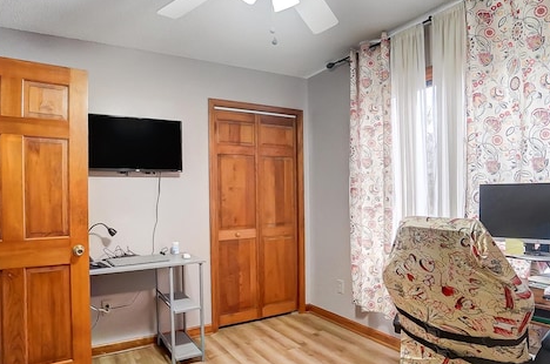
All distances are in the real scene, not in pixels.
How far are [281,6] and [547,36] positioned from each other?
1493 mm

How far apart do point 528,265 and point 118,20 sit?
3171 mm

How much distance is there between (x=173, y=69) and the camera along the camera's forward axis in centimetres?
321

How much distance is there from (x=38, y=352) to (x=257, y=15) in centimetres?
270

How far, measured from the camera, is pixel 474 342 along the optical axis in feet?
4.06

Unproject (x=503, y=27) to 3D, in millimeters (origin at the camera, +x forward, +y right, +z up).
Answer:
(2150, 1386, 936)

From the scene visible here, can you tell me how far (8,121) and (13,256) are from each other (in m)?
0.83

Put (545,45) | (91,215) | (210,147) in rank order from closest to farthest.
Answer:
(545,45)
(91,215)
(210,147)

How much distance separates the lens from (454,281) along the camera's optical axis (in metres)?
1.23

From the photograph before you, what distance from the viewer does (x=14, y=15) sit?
2.40 meters

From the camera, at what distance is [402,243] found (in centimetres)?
139

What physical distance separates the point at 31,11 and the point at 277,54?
193 cm

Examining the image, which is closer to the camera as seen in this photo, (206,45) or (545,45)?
(545,45)

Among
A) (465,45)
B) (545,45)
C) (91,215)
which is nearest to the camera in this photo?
(545,45)

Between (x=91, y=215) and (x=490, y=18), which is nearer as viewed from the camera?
(x=490, y=18)

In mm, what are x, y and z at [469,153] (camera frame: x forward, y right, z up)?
(2254, 1257, 183)

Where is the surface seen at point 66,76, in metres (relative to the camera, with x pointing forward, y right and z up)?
(2.24, -1.38, 0.69)

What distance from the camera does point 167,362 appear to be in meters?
2.64

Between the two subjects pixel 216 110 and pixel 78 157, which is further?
pixel 216 110

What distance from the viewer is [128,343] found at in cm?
286

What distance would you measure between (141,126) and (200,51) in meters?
0.87

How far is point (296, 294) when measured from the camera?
383 cm

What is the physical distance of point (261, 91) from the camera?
145 inches
